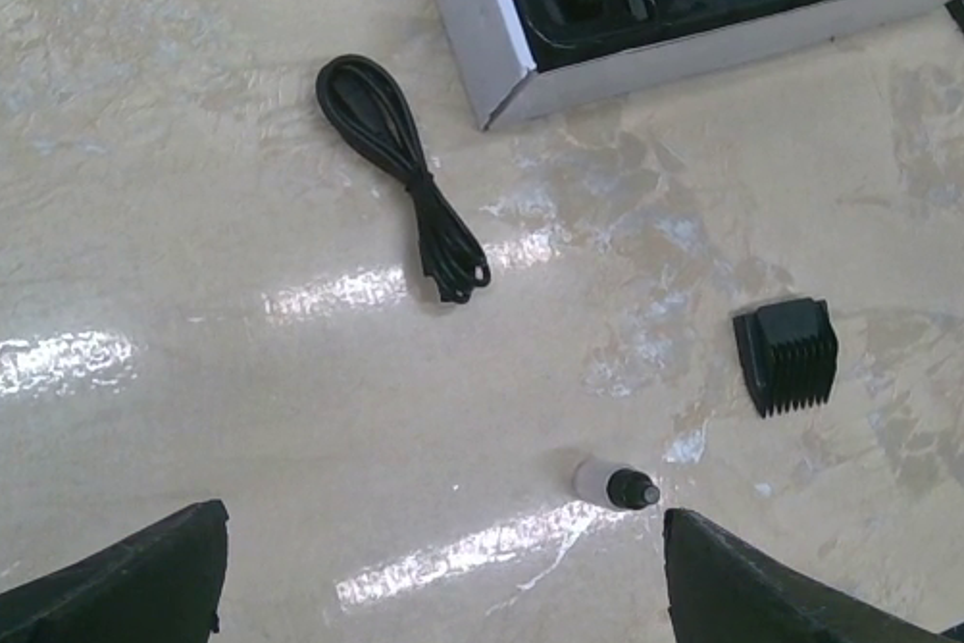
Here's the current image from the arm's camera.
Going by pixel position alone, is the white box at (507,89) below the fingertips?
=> No.
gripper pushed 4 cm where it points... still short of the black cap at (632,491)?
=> yes
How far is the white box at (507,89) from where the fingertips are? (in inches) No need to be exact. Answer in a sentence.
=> From the end effector fingertips to the white box at (507,89) it is 8 in.
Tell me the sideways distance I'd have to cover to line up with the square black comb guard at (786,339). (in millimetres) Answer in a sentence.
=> The side-to-side move that centers the gripper on the square black comb guard at (786,339) is 153 mm to the right.
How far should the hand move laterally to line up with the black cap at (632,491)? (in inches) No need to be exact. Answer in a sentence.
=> Centering the tool tip on the black cap at (632,491) calls for a sideways translation of 3 in to the right.
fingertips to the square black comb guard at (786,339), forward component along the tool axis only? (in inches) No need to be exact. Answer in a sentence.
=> Counting only the direction the gripper points, the square black comb guard at (786,339) is ahead of the jaw tips by 7 in.
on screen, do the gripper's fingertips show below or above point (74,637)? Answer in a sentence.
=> In the image, the gripper's fingertips are above point (74,637).
